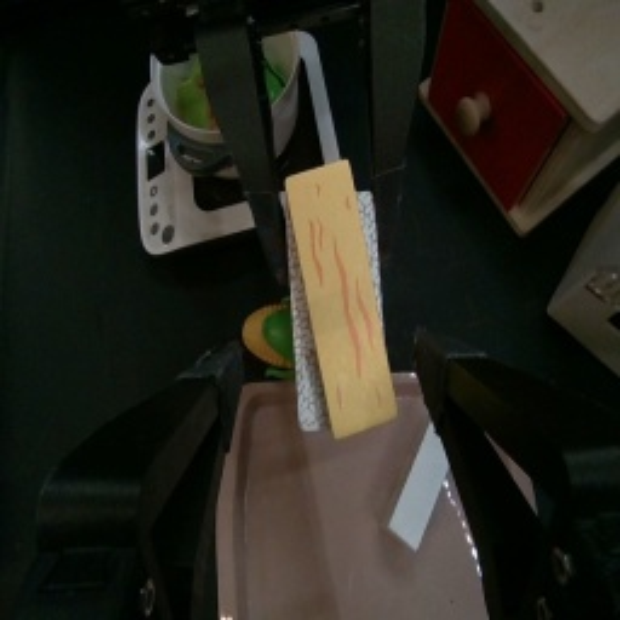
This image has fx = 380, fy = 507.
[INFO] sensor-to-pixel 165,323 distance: 11.9 inches.
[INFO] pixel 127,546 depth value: 2.8 inches.
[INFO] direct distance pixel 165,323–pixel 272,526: 5.6 inches.
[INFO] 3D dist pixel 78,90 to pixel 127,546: 16.6 inches.
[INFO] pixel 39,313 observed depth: 12.2 inches.
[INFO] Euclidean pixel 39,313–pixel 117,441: 11.4 inches.
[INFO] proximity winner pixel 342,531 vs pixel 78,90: Pixel 342,531.
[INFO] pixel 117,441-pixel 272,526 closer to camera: Pixel 117,441.
